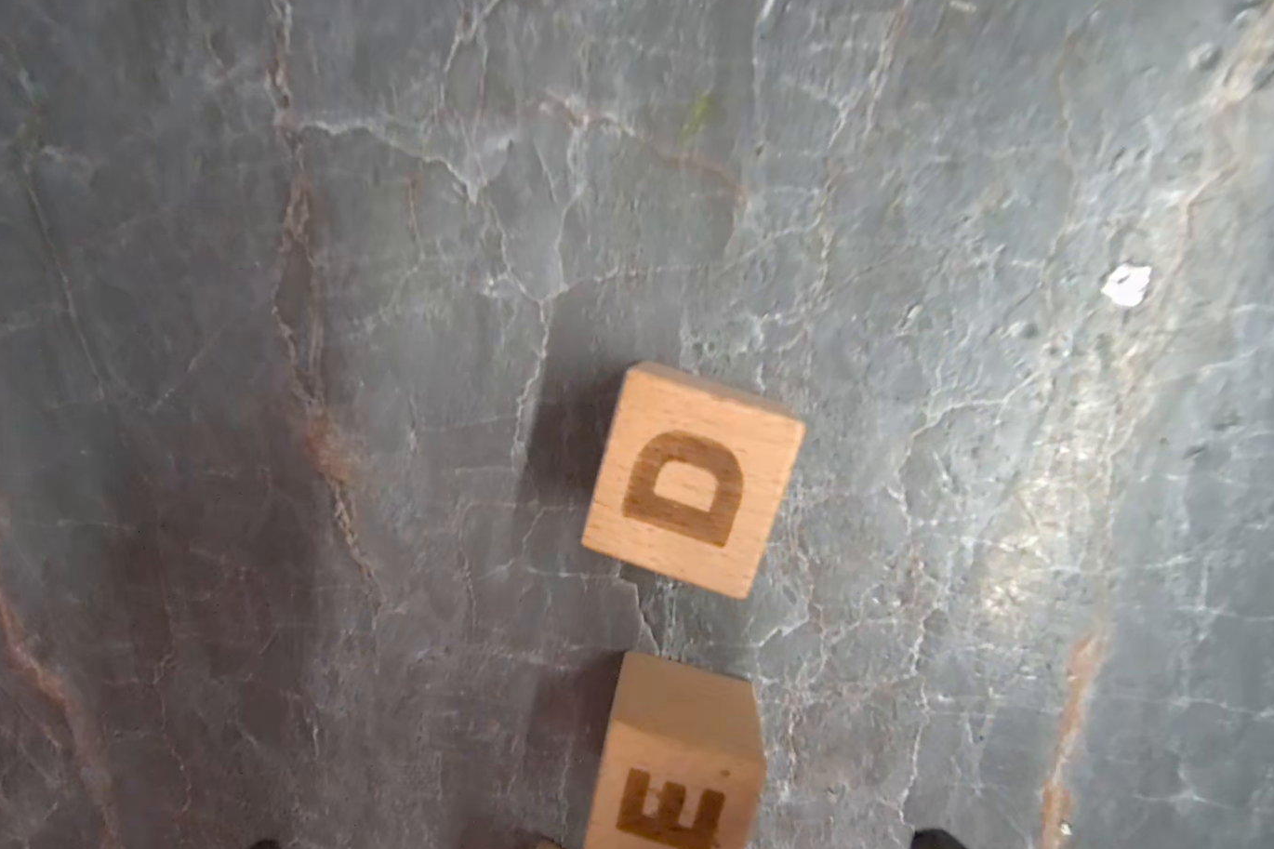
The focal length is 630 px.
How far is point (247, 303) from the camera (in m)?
0.138
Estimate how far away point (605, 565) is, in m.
0.140
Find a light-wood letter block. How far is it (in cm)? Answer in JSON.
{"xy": [703, 444], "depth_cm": 10.2}
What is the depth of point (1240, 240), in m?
0.107
